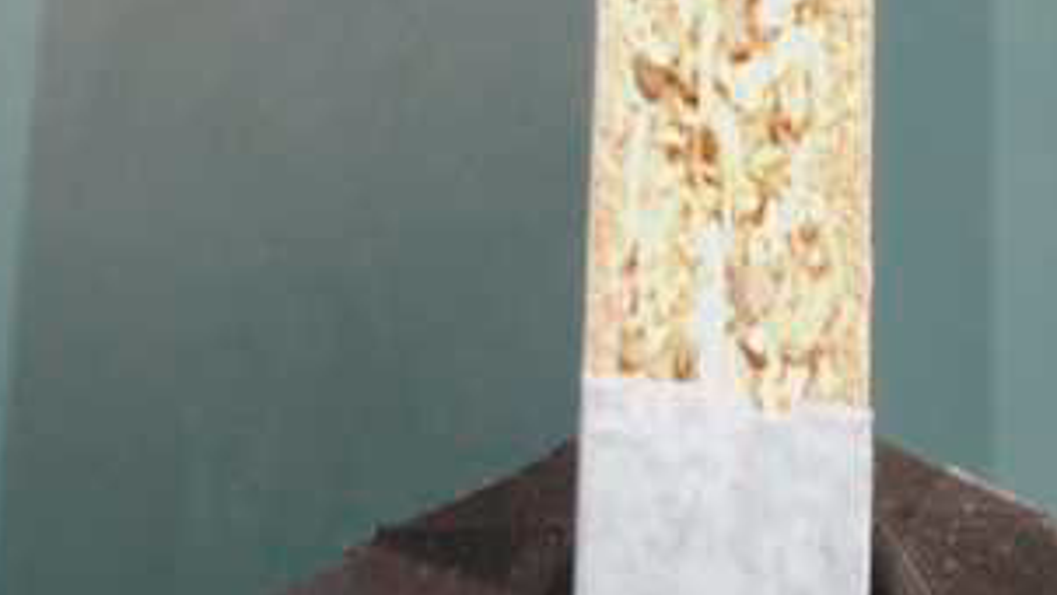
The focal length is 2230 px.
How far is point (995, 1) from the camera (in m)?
0.19
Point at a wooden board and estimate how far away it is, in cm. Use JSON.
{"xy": [743, 15], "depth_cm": 12.4}
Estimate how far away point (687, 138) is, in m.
0.12
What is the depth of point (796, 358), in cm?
12.0
